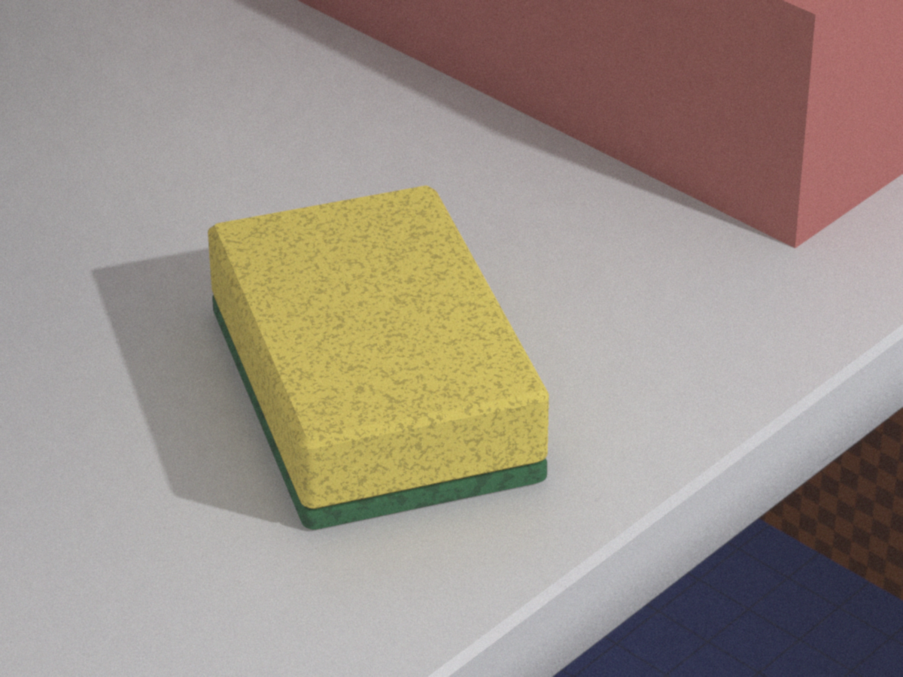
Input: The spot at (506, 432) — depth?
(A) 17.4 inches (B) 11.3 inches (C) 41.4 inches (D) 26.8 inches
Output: D
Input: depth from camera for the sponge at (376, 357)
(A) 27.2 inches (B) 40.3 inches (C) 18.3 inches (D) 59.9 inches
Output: A
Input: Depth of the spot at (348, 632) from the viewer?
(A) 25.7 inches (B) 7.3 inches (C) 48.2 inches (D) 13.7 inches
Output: A
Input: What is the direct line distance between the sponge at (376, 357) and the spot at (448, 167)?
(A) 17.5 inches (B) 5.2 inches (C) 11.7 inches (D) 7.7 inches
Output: B
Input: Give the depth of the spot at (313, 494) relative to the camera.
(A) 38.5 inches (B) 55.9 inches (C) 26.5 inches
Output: C
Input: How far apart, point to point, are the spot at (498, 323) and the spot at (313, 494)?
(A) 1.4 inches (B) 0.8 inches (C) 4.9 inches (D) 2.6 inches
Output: D
